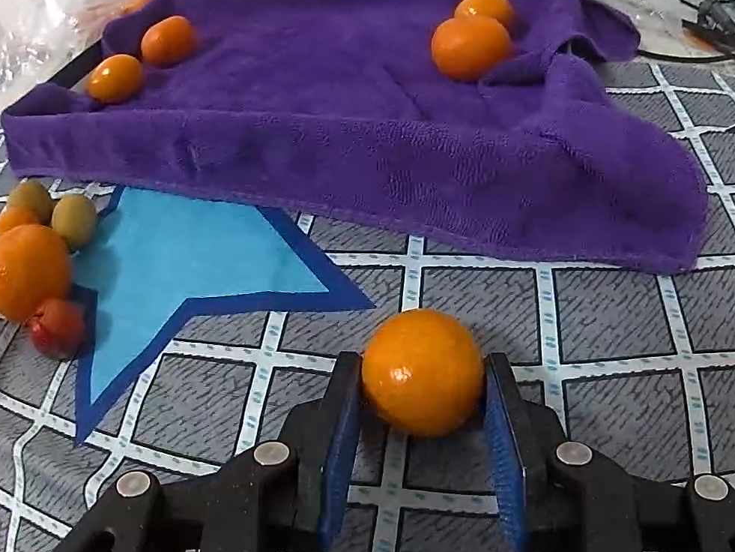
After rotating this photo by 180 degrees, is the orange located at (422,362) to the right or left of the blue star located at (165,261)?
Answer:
Left.
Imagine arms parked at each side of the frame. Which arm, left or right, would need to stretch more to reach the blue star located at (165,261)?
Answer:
Right.
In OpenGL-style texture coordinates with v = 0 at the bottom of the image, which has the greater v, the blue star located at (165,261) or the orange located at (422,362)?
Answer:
The blue star.
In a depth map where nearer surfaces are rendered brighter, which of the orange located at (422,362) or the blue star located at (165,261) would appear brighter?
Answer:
The orange.
